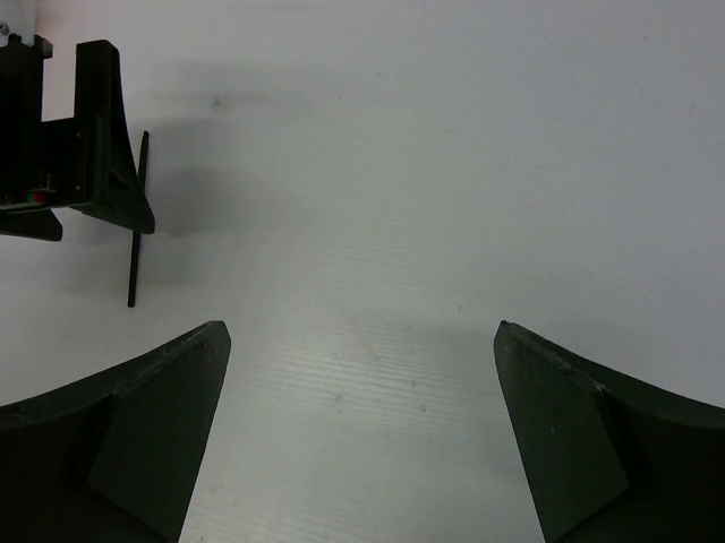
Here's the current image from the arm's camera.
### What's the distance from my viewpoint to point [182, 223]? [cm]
Roughly 34.5cm

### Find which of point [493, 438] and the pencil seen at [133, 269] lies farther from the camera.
The pencil seen at [133, 269]

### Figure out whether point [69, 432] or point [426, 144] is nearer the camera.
Point [69, 432]

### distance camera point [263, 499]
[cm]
Roughly 26.1cm

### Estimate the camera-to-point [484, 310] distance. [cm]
Roughly 28.2cm

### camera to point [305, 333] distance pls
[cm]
Roughly 29.6cm

